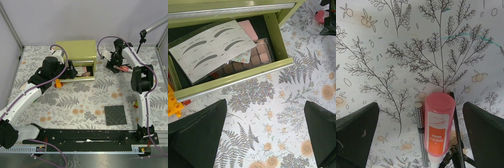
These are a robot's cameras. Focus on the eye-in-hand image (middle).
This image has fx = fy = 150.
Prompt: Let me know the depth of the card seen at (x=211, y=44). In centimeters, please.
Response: about 29.8 centimeters

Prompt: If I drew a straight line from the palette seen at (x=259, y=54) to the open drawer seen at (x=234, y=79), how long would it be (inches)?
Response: about 3.7 inches

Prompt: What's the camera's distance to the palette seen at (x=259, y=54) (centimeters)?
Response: about 34.4 centimeters

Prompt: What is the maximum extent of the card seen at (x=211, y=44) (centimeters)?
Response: about 15.0 centimeters

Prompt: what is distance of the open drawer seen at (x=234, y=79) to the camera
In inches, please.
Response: about 11.3 inches

